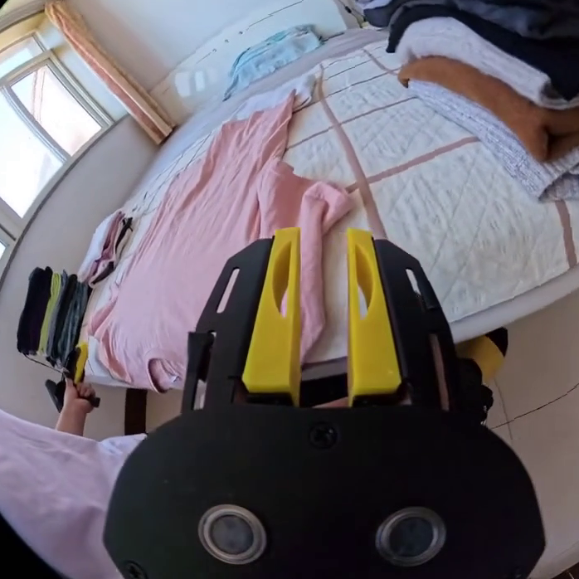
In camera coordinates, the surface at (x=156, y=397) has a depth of 1.43 meters.
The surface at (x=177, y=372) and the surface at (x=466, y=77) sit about 0.67 meters from each other.
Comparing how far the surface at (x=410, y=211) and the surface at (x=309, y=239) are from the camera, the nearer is the surface at (x=410, y=211).
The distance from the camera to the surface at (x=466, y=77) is 0.15 meters.
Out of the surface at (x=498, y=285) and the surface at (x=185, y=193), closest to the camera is the surface at (x=498, y=285).
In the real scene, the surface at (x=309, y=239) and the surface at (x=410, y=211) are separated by 0.13 meters, point to point.
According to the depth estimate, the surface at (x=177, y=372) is 0.44 meters from the camera.
